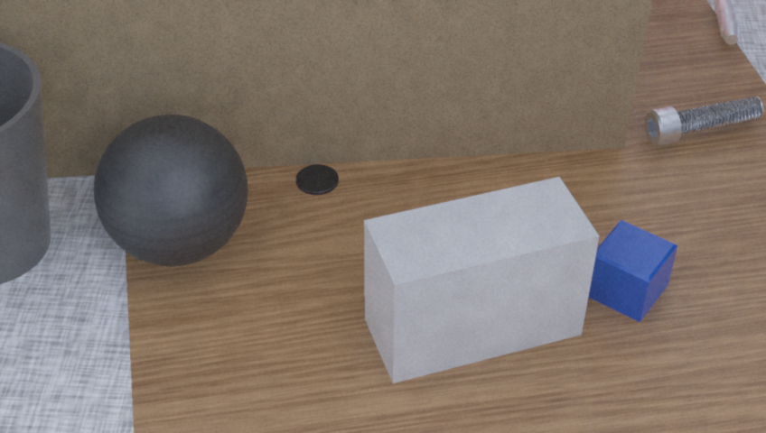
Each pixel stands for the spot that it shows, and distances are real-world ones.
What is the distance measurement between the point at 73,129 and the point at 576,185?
242mm

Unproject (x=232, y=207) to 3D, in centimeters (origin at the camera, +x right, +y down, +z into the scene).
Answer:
(-6.4, -0.4, 50.8)

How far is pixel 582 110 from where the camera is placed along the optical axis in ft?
1.902

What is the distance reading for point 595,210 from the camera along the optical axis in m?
0.565

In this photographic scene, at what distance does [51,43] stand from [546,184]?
0.226 metres

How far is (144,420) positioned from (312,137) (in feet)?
0.556

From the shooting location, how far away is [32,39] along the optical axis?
1.722 ft

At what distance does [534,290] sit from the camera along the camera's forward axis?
477 mm

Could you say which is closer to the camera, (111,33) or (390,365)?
(390,365)

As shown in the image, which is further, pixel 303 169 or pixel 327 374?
pixel 303 169

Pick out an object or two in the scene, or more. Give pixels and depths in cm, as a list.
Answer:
- coin [317,179]: 57.6 cm

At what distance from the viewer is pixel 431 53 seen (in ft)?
1.801

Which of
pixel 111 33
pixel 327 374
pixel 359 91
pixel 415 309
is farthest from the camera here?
pixel 359 91

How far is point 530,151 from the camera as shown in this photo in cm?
59.5

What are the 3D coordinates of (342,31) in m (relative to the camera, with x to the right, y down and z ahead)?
(-0.018, -0.084, 0.536)

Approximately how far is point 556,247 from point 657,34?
25.3 cm

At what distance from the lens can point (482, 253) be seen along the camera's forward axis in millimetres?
460

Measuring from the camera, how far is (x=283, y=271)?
1.751ft
